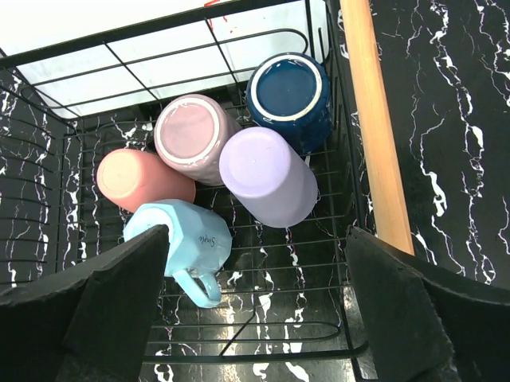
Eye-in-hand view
1. Suppose a haze effect is added that grows stronger toward the bottom of the picture; which of the light blue cup at (199, 236) or the mauve cup at (194, 129) looks hazier?
the light blue cup
2. If a horizontal line sweeps down the photo from its top edge, which would it touch first, the light blue cup at (199, 236) or the mauve cup at (194, 129)?
the mauve cup
